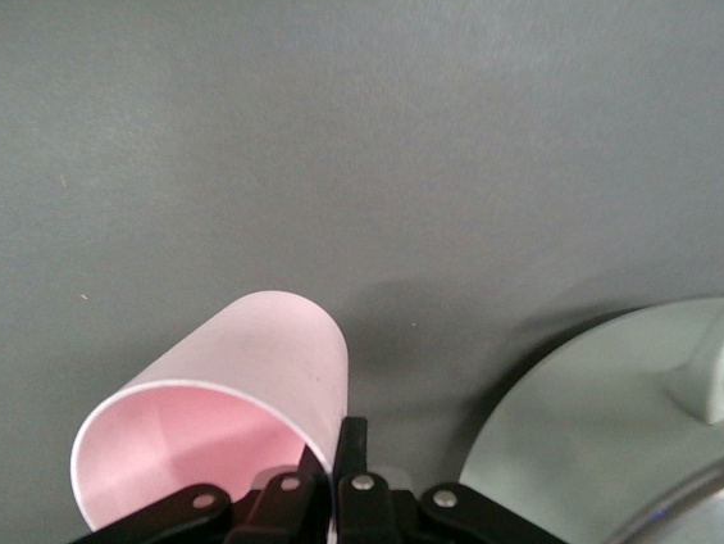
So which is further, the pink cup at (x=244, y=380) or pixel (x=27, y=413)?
Pixel (x=27, y=413) is further away.
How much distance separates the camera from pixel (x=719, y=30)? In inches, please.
The camera is 9.2 inches from pixel (x=719, y=30).
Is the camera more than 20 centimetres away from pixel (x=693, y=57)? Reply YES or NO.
YES.
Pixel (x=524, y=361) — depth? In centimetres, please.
About 26.4 centimetres from the camera.
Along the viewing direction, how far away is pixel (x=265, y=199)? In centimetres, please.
25.4 centimetres, roughly.
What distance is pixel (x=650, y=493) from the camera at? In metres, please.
Its depth is about 0.141 metres.
